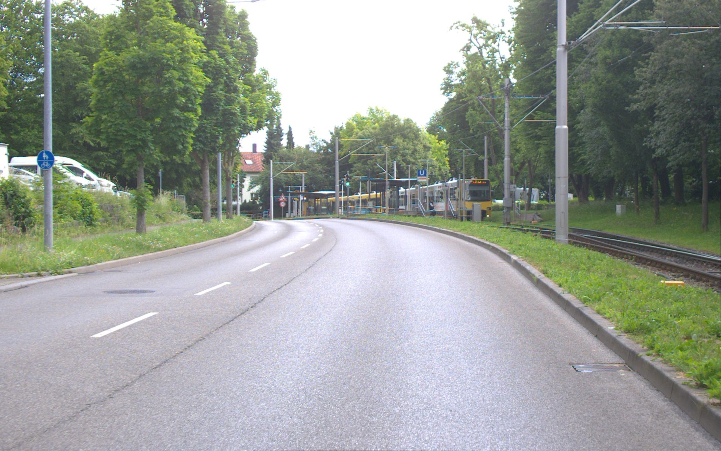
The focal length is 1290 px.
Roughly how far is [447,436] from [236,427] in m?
1.42

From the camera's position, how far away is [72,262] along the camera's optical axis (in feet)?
82.0

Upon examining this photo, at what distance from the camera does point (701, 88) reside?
47.9m

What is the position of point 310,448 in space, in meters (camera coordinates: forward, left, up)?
(7.84, 0.29, -1.38)

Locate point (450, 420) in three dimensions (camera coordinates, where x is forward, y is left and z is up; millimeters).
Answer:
(8768, -632, -1351)

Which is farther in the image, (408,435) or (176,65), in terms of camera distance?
(176,65)

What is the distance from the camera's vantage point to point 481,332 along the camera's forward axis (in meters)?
14.5

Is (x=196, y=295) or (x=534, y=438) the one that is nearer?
(x=534, y=438)

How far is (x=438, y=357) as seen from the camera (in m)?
12.3

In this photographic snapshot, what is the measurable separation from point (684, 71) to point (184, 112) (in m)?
21.2

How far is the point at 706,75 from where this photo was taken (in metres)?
48.1

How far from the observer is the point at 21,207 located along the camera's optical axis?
38.2 m

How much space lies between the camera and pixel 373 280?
23.2m

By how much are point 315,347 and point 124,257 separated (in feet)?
55.3

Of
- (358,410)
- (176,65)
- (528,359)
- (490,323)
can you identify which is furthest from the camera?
(176,65)

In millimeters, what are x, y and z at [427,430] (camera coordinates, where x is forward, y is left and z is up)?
(8447, -457, -1367)

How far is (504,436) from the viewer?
8273mm

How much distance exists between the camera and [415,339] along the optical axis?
1367 centimetres

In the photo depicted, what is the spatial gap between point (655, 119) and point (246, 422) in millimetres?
51052

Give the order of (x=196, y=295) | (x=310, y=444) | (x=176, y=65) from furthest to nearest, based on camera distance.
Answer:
(x=176, y=65), (x=196, y=295), (x=310, y=444)

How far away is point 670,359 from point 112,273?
668 inches

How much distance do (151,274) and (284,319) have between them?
10382mm

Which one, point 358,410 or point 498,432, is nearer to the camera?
point 498,432
